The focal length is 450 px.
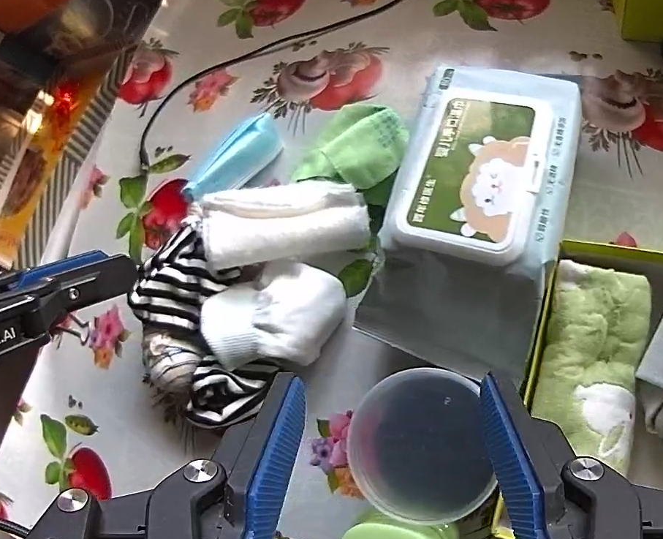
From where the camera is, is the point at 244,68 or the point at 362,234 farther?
the point at 244,68

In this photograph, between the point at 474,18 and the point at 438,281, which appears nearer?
the point at 438,281

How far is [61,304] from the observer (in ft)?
0.552

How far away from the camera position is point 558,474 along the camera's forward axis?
7.2 centimetres

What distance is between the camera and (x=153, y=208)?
15.24 inches

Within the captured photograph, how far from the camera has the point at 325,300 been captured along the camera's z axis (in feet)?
0.863

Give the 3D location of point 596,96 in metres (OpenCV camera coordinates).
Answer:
(0.180, -0.121, 0.255)

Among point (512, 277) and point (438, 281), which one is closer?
point (512, 277)

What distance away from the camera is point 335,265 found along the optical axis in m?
0.289

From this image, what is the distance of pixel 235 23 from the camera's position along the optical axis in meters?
0.438

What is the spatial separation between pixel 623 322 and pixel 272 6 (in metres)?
0.448

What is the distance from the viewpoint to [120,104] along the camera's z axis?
16.78 inches

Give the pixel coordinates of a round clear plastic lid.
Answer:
(423, 443)

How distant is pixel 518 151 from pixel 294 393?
0.158 meters

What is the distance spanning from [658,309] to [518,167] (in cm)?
10.6

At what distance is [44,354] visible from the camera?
40.2 cm

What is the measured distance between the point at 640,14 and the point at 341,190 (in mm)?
260

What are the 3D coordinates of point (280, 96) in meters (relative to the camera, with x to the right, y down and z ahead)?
(-0.047, -0.148, 0.368)
